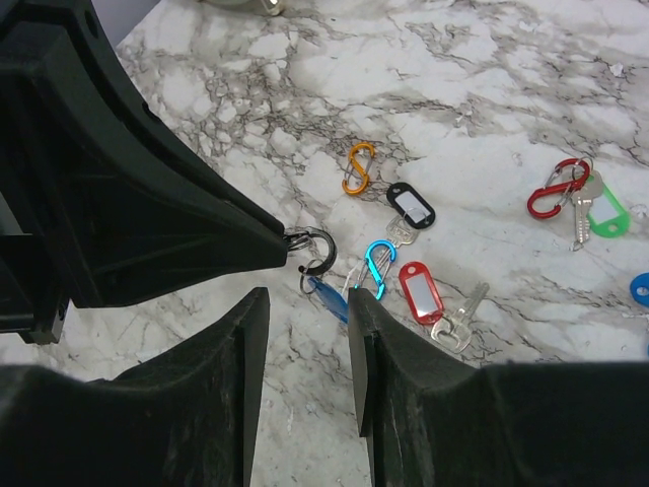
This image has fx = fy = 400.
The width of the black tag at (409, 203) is 2.1 cm.
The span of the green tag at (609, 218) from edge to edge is 2.4 cm.
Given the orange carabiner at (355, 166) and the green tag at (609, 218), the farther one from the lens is the orange carabiner.
